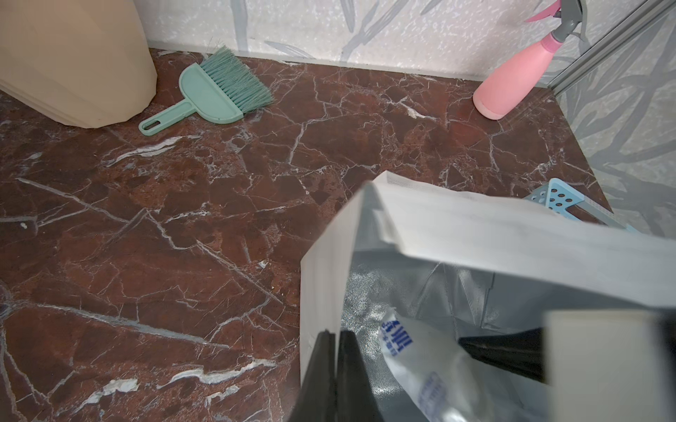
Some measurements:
the surface at (225, 233) depth estimate (cm)	32.8
camera-to-surface at (69, 288) distance (cm)	27.1
relative depth the surface at (494, 93) wrt the surface at (205, 325) (cm)	20.5
the surface at (584, 60) camera range (cm)	58.9
the surface at (225, 233) / the surface at (494, 93) distance (cm)	57.2
est. distance the surface at (205, 325) to the surface at (69, 288) (cm)	15.6
the surface at (214, 220) distance to camera (cm)	33.1
the surface at (211, 270) camera depth (cm)	30.9
